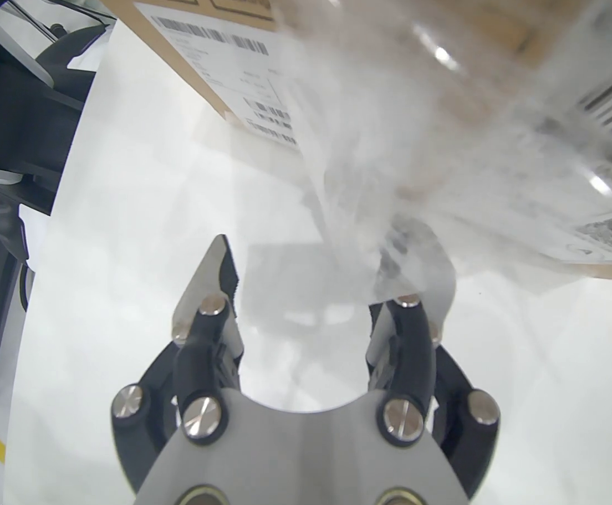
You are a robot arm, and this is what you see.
Prompt: what depth is the spot at pixel [215, 205] at
Response: Approximately 179 mm.

Prompt: what depth is the spot at pixel [144, 153] at
Response: Approximately 195 mm.

Prompt: what depth is the spot at pixel [506, 416] at
Response: Approximately 132 mm.

Prompt: what depth is the spot at pixel [118, 223] at
Response: Approximately 198 mm.

